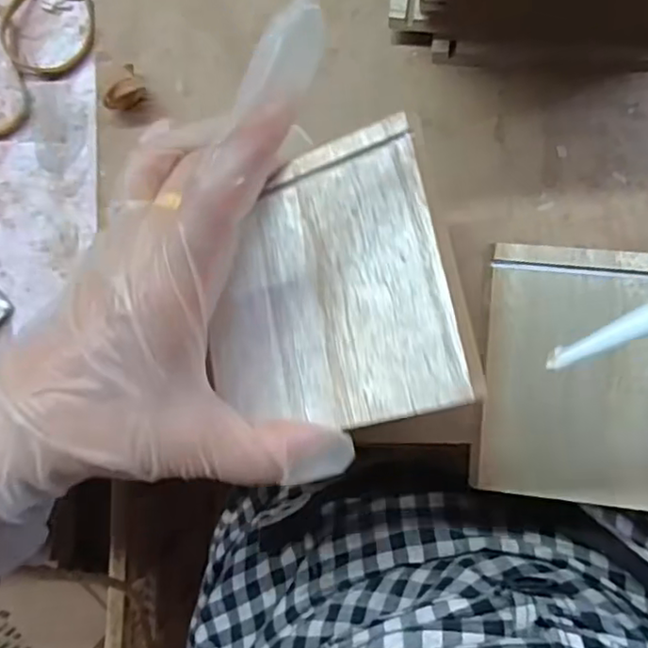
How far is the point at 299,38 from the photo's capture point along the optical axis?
17.1 cm

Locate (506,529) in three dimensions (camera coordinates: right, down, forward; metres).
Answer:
(0.094, 0.106, 0.320)

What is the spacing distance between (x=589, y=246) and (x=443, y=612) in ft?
0.575

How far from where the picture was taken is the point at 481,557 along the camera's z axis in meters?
0.301

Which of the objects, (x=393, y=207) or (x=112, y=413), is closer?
(x=112, y=413)

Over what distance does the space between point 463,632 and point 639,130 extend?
227 mm

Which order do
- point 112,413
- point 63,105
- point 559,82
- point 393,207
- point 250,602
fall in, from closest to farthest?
point 112,413, point 393,207, point 559,82, point 63,105, point 250,602

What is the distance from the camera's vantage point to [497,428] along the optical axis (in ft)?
0.891

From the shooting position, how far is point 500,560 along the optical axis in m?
0.301

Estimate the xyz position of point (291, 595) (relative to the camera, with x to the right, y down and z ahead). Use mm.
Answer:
(-17, 141, 322)

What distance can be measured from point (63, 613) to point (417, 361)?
32.77 inches

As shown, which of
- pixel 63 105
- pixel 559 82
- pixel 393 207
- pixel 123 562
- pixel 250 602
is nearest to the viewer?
pixel 393 207

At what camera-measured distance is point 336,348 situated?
22.6 cm

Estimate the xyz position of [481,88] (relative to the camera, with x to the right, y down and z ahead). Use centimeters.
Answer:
(7.2, -10.8, 27.7)

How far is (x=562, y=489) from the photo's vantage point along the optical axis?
265 mm

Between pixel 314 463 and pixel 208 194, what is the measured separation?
99 mm

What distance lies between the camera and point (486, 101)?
0.909ft

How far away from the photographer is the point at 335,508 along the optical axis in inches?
13.76

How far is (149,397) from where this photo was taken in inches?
7.80

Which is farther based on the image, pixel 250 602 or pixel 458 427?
pixel 250 602

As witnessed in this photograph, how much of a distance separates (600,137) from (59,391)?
24.4 centimetres

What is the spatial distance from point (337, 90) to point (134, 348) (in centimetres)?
16.1

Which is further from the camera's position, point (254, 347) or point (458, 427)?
point (458, 427)
